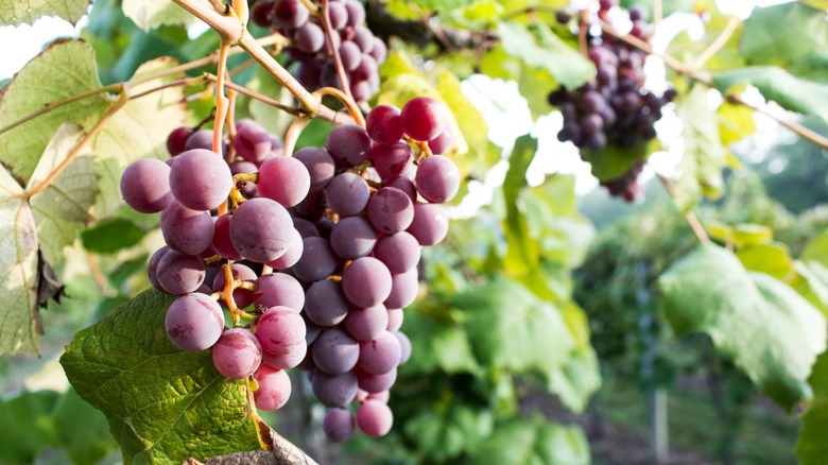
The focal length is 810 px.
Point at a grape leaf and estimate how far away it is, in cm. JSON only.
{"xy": [158, 388], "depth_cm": 24.4}
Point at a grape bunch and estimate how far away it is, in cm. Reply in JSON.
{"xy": [303, 253], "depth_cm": 26.7}
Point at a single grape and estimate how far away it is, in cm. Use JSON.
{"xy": [261, 229], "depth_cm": 22.5}
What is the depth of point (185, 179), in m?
0.22
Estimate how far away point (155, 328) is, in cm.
24.4
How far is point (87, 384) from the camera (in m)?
0.25
